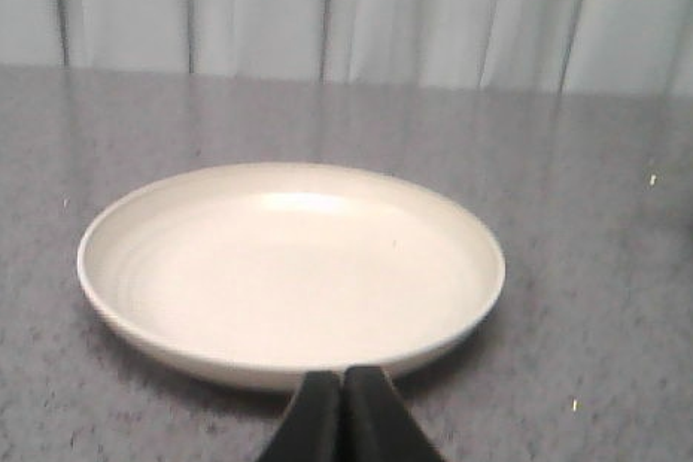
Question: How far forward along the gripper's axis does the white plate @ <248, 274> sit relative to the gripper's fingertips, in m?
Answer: The fingertips would draw level with the white plate @ <248, 274> after a forward move of 0.234m.

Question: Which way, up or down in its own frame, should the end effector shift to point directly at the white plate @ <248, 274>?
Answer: To aim directly at the white plate @ <248, 274>, the end effector must shift, in its own frame, down.

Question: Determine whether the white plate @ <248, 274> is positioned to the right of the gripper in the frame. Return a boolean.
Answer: False

